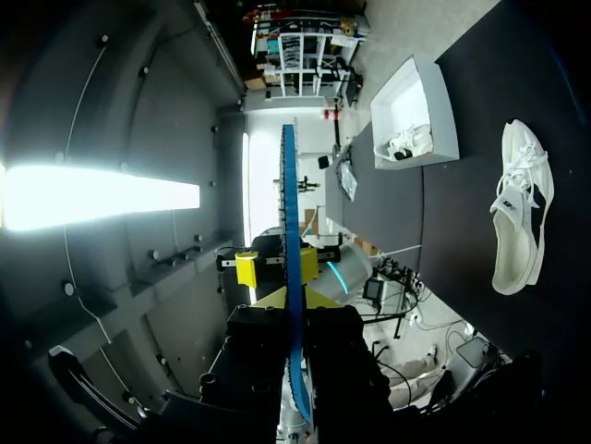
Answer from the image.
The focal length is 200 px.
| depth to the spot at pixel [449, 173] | 0.40 m |
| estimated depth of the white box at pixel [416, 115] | 0.50 m |
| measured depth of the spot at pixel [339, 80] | 2.96 m |
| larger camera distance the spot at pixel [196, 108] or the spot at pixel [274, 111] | the spot at pixel [274, 111] |
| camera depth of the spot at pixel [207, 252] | 3.54 m |
